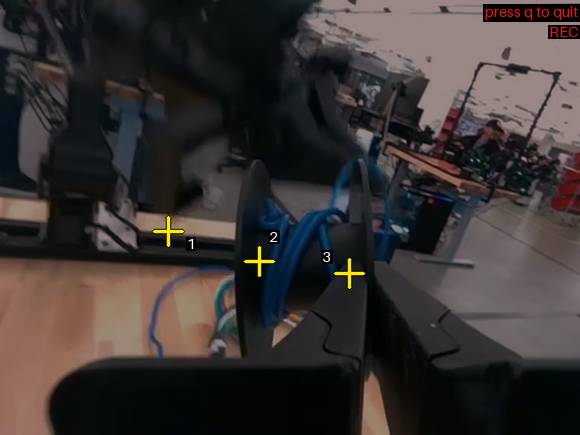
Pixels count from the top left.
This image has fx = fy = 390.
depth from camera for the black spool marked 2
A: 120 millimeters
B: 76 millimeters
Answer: A: 120 millimeters
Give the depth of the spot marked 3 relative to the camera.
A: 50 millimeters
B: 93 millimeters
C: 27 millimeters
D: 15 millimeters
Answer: B: 93 millimeters
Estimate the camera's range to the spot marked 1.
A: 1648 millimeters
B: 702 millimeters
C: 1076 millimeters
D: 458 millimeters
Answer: B: 702 millimeters
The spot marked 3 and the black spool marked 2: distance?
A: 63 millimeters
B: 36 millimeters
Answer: B: 36 millimeters
